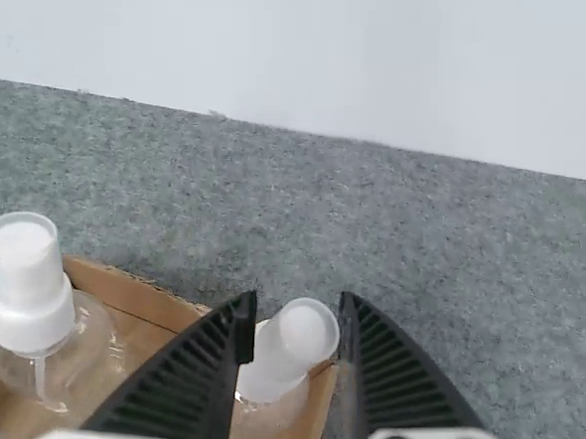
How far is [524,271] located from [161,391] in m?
0.321

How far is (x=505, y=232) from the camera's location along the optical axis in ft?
1.160

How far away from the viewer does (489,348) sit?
301mm

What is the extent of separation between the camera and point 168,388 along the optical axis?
0.295 feet

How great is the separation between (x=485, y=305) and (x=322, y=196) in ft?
0.470

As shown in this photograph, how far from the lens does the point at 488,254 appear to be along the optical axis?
1.120 feet

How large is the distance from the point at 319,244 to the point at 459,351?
119 millimetres

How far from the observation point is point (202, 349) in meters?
0.102

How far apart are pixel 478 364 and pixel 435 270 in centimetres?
6.9

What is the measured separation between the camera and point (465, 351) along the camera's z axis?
29.7 centimetres

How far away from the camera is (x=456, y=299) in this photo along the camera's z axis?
31.7 cm

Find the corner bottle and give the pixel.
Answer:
(277, 376)

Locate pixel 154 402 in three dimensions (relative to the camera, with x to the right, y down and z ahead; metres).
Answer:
(-0.026, 0.035, 0.086)

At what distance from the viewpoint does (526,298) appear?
32.6cm

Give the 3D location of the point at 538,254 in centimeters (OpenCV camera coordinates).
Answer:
(19.3, 2.8, 34.8)
